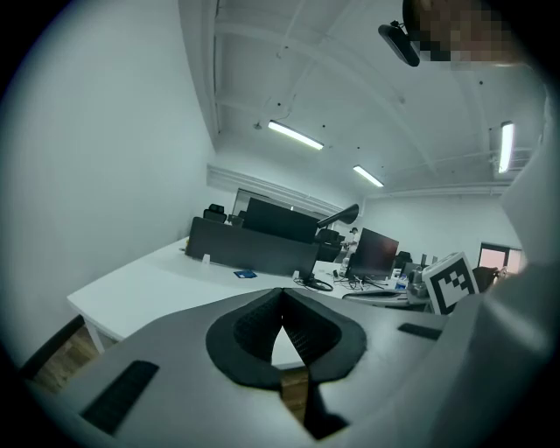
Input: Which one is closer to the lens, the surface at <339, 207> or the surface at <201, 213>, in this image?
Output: the surface at <201, 213>
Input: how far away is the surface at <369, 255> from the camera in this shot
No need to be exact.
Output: roughly 0.9 meters
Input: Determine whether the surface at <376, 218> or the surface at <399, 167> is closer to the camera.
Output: the surface at <399, 167>
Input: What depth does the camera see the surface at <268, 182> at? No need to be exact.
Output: roughly 3.4 meters
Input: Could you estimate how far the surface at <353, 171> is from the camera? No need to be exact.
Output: roughly 3.7 meters
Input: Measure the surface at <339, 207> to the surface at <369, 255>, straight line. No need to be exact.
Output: roughly 3.4 meters
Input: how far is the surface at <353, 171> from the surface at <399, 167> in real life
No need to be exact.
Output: roughly 1.4 meters
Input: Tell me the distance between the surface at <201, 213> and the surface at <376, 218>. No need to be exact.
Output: roughly 5.5 meters
